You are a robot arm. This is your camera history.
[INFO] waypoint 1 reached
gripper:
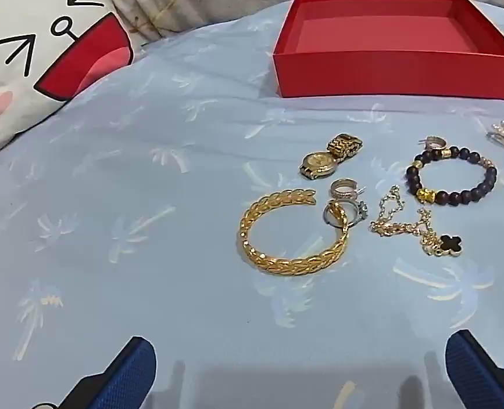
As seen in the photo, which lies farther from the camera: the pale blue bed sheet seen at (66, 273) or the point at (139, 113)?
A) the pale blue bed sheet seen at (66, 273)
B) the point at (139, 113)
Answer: B) the point at (139, 113)
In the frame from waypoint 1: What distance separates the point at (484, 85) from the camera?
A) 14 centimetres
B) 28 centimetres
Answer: B) 28 centimetres
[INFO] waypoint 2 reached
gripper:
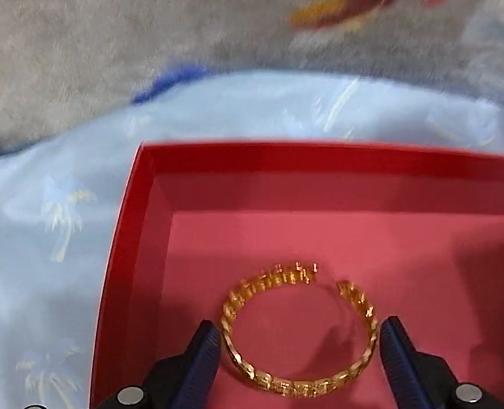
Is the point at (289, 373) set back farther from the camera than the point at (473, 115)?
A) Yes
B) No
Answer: B) No
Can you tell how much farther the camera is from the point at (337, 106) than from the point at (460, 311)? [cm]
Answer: 3 centimetres
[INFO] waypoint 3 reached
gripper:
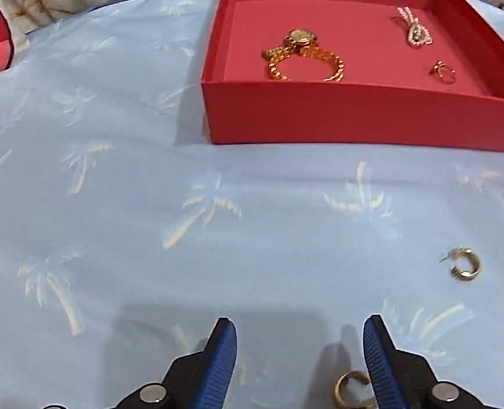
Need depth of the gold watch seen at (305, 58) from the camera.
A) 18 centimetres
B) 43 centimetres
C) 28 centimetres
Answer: C) 28 centimetres
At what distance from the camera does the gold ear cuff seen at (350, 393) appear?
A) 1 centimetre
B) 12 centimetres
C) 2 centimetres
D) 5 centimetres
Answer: B) 12 centimetres
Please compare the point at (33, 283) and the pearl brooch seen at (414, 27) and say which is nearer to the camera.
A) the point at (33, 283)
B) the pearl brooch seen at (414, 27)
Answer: A) the point at (33, 283)
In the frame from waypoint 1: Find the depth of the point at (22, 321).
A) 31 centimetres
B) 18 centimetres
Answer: B) 18 centimetres
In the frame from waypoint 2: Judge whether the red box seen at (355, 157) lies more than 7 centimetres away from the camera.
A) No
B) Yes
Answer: B) Yes
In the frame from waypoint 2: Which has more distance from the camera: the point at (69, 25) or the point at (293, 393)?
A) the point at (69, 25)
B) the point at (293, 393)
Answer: A) the point at (69, 25)
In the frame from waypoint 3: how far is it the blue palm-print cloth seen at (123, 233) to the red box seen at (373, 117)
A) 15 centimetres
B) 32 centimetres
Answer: A) 15 centimetres
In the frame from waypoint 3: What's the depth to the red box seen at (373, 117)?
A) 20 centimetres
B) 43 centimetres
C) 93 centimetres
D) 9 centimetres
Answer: A) 20 centimetres
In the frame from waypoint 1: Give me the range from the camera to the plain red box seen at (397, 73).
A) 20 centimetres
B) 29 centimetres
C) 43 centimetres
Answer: B) 29 centimetres
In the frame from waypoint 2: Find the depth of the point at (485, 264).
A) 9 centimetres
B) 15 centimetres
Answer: B) 15 centimetres
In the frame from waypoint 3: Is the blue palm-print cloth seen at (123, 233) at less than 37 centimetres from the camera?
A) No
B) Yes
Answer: B) Yes
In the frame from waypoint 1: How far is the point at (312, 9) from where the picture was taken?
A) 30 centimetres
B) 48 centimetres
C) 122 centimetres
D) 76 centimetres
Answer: B) 48 centimetres
